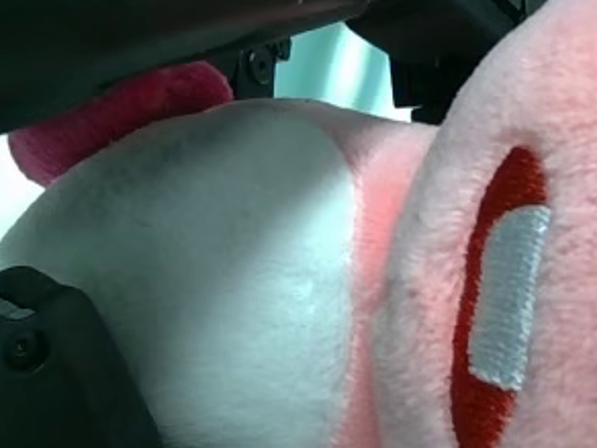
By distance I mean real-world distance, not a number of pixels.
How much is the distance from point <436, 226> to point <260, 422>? approx. 3.1 cm
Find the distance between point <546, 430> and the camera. approx. 6.8 cm
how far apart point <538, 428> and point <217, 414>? approx. 3.9 cm
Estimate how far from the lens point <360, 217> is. approx. 9.3 cm
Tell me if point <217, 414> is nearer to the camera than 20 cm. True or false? true
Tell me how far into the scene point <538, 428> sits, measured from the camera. approx. 6.8 cm
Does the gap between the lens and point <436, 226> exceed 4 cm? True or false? true
